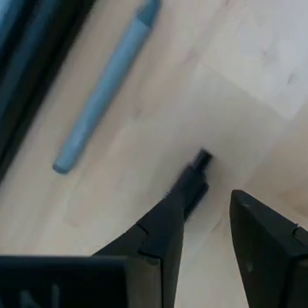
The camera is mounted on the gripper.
Depth to pixel 48,146, please. Reply in plain English. The scene depth at pixel 48,146 is 13.8 cm.
Depth to the grey pen located at 103,85, please. Reply in plain English. The scene depth at the grey pen located at 103,85 is 12.2 cm.
Depth to pixel 96,54, please. Reply in plain English. The scene depth at pixel 96,54 is 12.6 cm.
Depth to pixel 232,162, please. Reply in plain English. The scene depth at pixel 232,162 is 11.4 cm.
Depth to pixel 177,28, please. Reply in plain English. The scene depth at pixel 177,28 is 11.5 cm.
Depth to pixel 90,93, please. Reply in plain English. The scene depth at pixel 90,93 is 12.9 cm.
How far off is pixel 228,123 from whoever took this picture? Reply in plain English. From the lens, pixel 228,123 is about 11.3 cm away.
